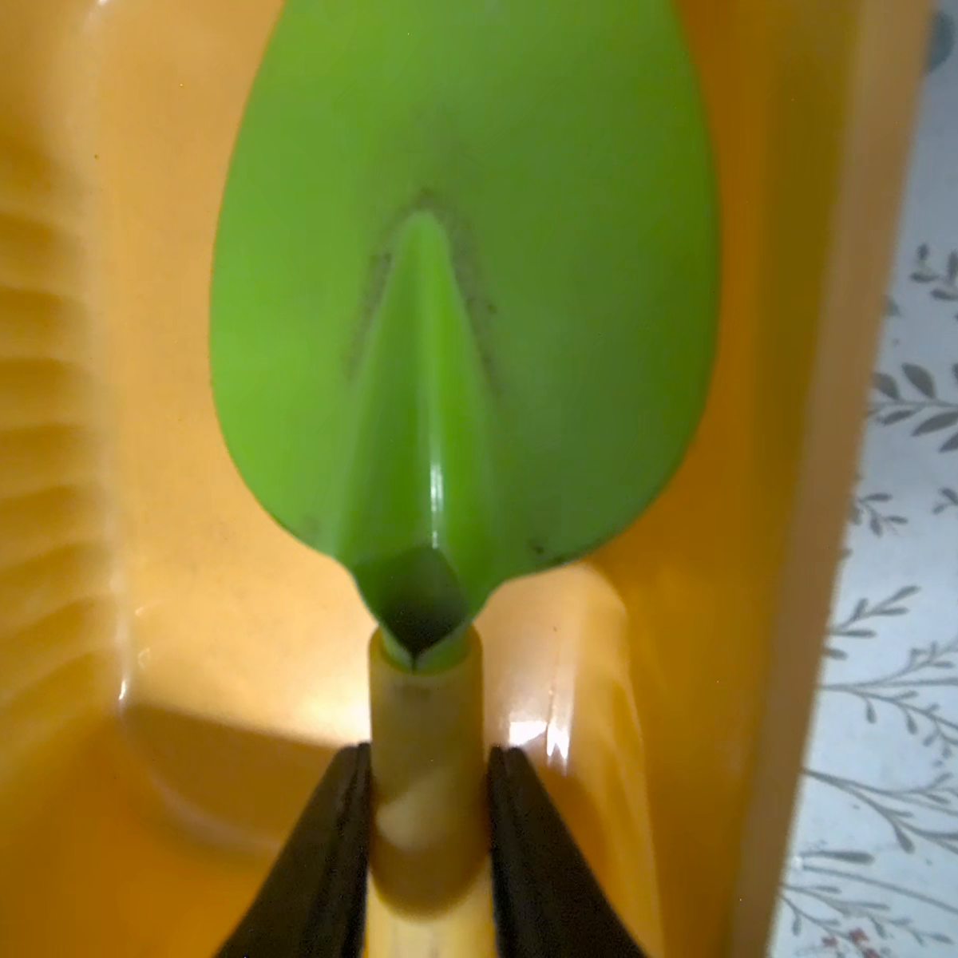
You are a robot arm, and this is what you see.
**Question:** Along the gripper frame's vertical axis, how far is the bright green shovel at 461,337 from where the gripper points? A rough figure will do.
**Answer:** 7 cm up

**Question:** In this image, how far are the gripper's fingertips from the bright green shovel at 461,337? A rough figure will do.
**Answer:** Roughly 7 cm

